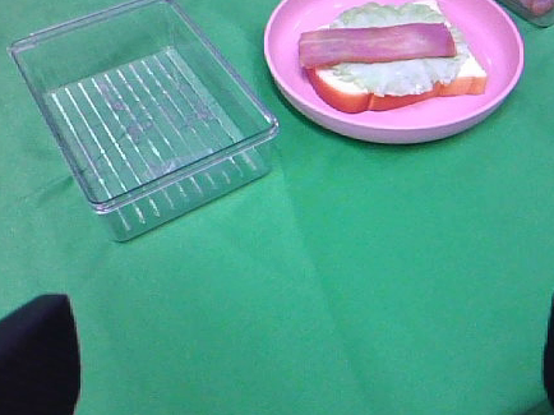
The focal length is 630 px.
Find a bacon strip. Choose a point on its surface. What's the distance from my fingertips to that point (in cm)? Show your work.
Where the fingertips would meet: at (309, 334), depth ≈ 12.1 cm
Bacon strip: at (421, 40), depth ≈ 51.1 cm
Forward = object depth - fingertip depth = 51.1 - 12.1 = 39.0 cm
Right of the fingertips ≈ 9.1 cm
Down from the fingertips ≈ -13.6 cm
Straight-line distance = sqrt(forward^2 + right^2 + down^2) = sqrt(39.0^2 + 9.1^2 + (-13.6)^2) = 42.3 cm
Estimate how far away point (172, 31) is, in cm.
53.9
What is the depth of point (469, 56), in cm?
51.1
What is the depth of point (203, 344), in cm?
37.8
